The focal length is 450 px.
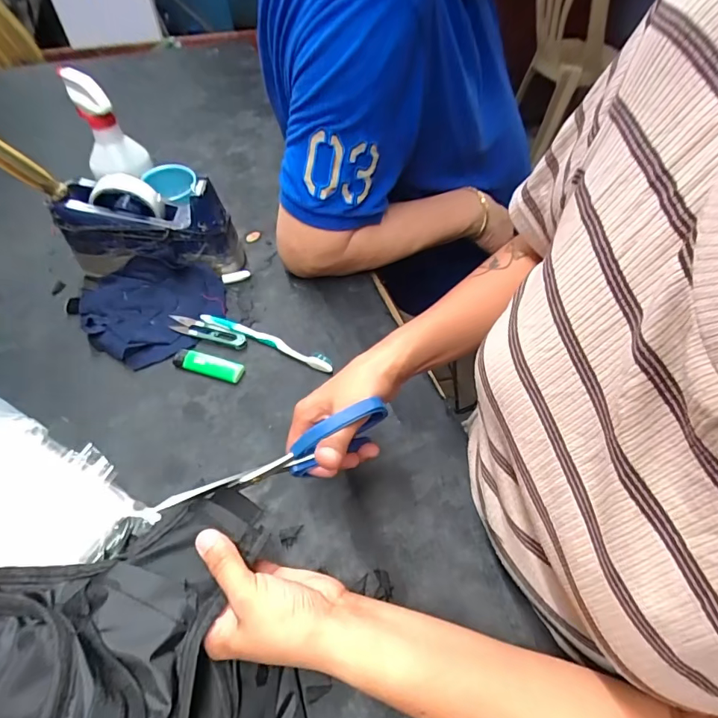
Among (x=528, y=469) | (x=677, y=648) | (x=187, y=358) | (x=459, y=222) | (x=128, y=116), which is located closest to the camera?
(x=677, y=648)

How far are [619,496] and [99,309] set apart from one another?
0.57m

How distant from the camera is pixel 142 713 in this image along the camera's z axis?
24.0cm

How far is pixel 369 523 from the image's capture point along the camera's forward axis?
40.9 cm

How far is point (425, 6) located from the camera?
438mm

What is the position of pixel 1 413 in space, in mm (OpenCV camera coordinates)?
(-367, 55, 459)

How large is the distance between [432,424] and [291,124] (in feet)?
1.15

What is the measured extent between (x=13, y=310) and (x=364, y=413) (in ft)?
1.68

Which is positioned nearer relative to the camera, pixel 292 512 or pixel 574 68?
pixel 292 512

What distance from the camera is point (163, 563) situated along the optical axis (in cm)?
29.1

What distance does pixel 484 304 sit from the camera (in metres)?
0.38

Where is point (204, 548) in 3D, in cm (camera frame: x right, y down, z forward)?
(-10.2, 12.5, 29.6)

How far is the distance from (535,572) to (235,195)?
662 millimetres

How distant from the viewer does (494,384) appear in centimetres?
28.8

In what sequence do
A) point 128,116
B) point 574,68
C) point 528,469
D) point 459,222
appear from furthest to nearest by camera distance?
1. point 574,68
2. point 128,116
3. point 459,222
4. point 528,469

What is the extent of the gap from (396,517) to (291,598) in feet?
0.53

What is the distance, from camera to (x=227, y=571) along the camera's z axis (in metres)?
0.28

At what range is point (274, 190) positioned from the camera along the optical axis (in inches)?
29.60

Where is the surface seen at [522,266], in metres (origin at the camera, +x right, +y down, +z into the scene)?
(0.142, -0.080, 0.389)

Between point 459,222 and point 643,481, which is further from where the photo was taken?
point 459,222

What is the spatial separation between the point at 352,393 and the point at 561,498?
6.24 inches

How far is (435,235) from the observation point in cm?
59.5

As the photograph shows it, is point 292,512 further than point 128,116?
No
